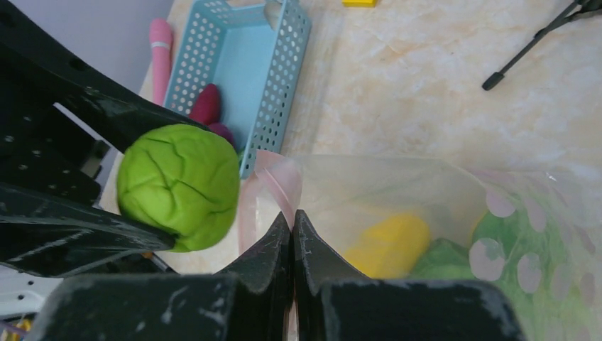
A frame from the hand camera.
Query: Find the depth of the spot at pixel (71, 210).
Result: 5.2 in
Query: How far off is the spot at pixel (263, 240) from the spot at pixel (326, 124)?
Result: 14.2 in
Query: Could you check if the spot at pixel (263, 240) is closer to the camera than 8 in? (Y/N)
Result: Y
